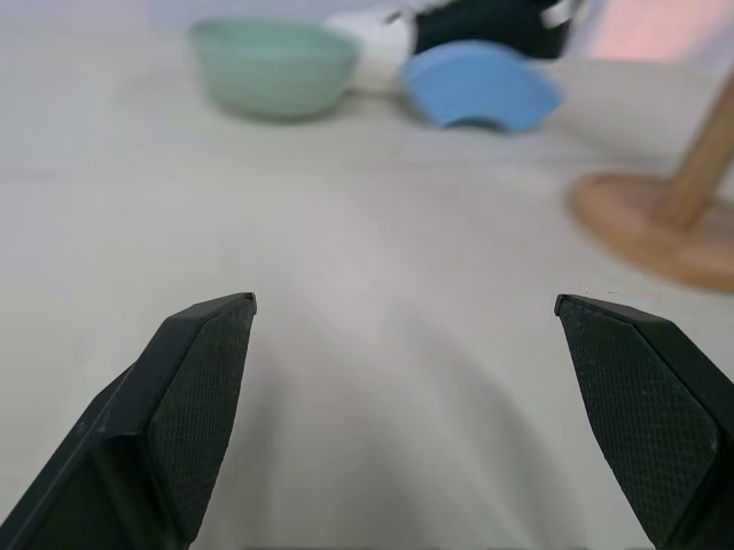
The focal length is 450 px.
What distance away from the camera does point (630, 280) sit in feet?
0.795

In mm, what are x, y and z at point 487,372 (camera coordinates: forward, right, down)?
(167, 45, 36)

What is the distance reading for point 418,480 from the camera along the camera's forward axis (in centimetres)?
13.5

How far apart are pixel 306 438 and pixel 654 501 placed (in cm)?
9.6

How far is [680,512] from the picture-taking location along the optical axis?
0.062m

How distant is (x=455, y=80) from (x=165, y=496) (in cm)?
36.1

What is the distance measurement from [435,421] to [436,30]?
0.358 meters

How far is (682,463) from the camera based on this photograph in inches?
2.47

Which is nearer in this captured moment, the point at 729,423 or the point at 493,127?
the point at 729,423

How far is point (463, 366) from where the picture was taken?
0.558ft

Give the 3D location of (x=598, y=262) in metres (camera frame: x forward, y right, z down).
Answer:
(0.252, 0.130, -0.008)

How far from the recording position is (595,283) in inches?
9.27

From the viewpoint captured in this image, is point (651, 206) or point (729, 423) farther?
point (651, 206)

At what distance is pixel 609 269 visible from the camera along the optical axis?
24.7 cm

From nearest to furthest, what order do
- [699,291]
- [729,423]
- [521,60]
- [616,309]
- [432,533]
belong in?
[729,423] < [616,309] < [432,533] < [699,291] < [521,60]

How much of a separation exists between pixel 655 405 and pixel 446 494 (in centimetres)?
8.2

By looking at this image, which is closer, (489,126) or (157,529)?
(157,529)

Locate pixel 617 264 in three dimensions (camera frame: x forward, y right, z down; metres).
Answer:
(0.253, 0.141, -0.007)

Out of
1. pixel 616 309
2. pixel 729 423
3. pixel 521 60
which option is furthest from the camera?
pixel 521 60

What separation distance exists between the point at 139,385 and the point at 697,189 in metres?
0.295

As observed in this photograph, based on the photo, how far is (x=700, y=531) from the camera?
6.1 centimetres

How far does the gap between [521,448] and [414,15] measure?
385 millimetres

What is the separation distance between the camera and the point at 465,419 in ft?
0.503
